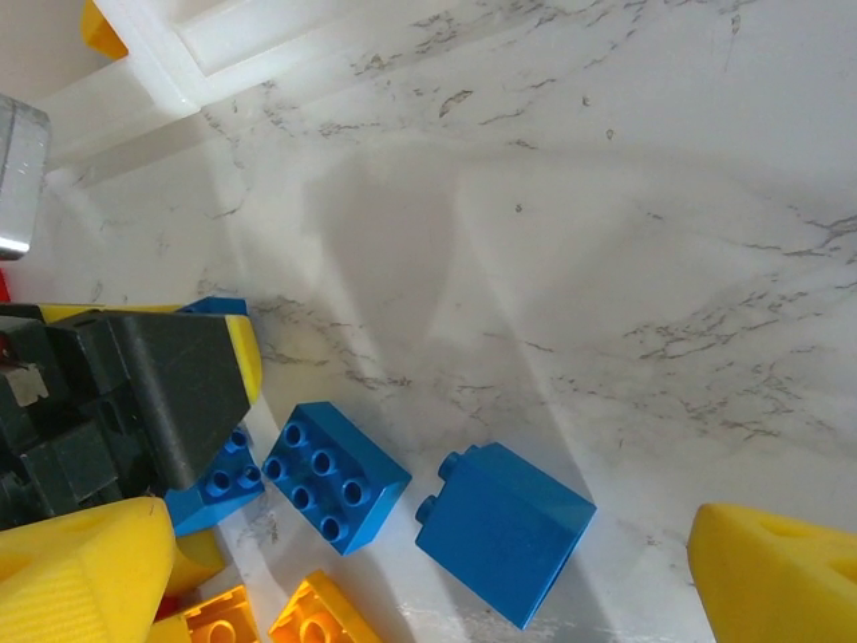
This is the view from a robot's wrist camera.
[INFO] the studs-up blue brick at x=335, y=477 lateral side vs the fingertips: left
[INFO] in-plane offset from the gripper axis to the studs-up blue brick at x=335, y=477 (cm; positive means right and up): -3.4, -5.5
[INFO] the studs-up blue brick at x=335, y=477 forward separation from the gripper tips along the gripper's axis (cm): 7.7
